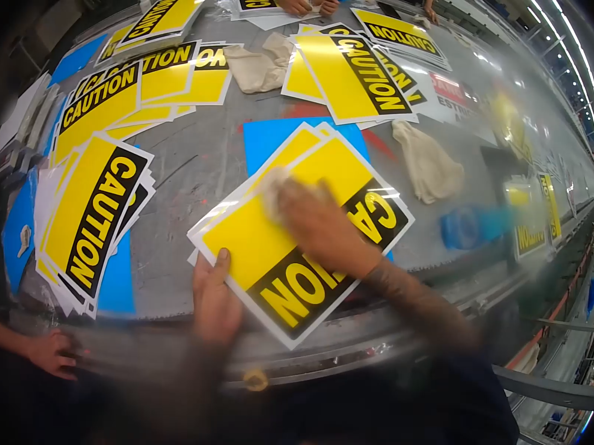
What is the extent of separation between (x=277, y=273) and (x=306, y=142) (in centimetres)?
25.2

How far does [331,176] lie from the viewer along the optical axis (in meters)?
0.415

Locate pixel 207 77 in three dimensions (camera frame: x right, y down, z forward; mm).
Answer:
(-212, -344, 432)

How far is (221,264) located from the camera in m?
0.330

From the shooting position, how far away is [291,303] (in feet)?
1.177

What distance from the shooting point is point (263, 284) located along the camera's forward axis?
0.355 meters

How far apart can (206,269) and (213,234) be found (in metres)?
0.056

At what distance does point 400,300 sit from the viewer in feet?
1.045

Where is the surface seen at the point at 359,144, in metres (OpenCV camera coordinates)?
(0.131, -0.164, 0.448)

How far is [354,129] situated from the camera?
1.491 ft

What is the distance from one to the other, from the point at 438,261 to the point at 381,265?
0.203 meters

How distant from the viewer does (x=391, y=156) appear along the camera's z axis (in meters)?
0.458

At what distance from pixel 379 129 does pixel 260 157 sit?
0.277 meters

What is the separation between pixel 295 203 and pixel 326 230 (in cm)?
7.4

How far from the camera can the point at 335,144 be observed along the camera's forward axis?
43.4cm

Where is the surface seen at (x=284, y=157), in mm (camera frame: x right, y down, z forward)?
(-23, -119, 410)

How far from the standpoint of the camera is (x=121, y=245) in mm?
350

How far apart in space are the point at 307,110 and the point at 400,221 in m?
0.304

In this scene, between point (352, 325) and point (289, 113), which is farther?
point (289, 113)
